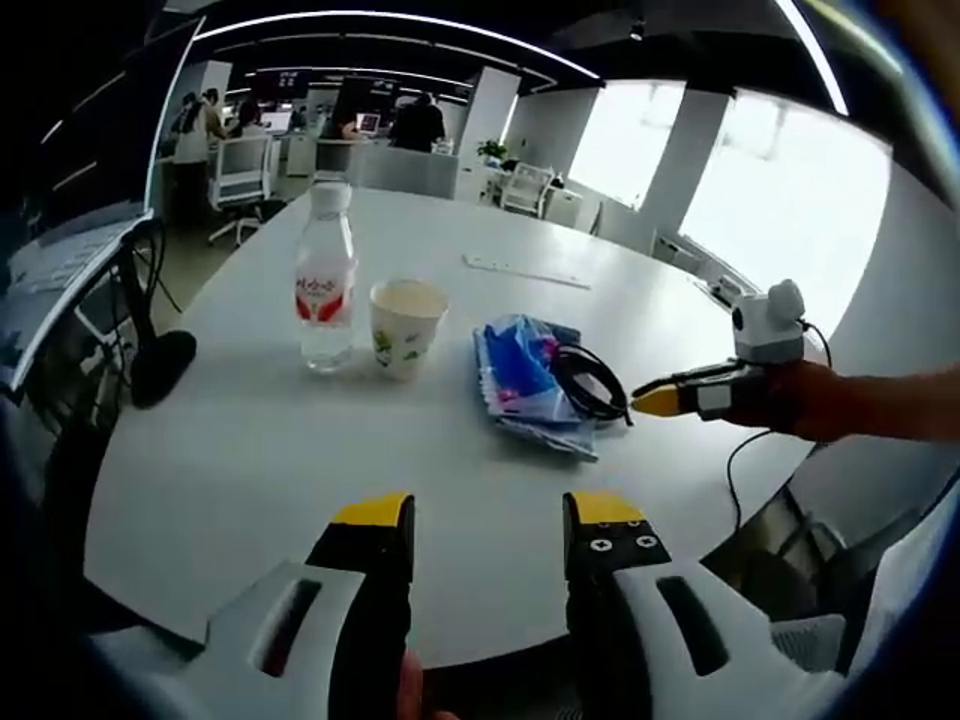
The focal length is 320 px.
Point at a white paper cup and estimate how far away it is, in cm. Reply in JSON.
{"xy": [401, 338], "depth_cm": 26.9}
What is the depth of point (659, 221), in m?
2.630
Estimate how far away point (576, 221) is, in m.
3.561
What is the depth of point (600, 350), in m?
0.465
